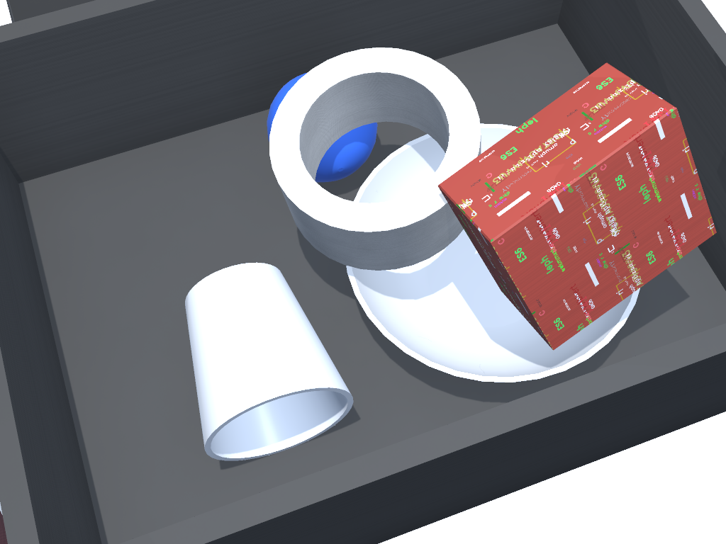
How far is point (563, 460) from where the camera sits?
0.468 metres

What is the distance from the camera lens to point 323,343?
1.743 feet

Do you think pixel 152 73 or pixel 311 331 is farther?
pixel 152 73

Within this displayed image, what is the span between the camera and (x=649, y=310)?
539 millimetres

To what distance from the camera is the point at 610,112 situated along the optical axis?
41.5cm

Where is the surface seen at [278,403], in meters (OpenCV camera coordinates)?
(-0.046, 0.072, 0.507)

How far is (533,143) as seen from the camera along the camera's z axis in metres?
0.426

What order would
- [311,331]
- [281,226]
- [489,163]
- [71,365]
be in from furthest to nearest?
[281,226], [71,365], [311,331], [489,163]

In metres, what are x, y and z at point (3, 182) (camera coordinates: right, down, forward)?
(-0.208, -0.052, 0.537)

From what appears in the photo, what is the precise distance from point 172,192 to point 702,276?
32.7 cm

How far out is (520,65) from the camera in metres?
0.627

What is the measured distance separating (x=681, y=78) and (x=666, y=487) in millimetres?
225

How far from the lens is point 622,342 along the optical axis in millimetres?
529

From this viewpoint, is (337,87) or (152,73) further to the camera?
(152,73)

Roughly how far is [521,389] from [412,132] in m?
0.187

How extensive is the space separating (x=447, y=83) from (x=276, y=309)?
145mm

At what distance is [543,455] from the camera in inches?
17.49
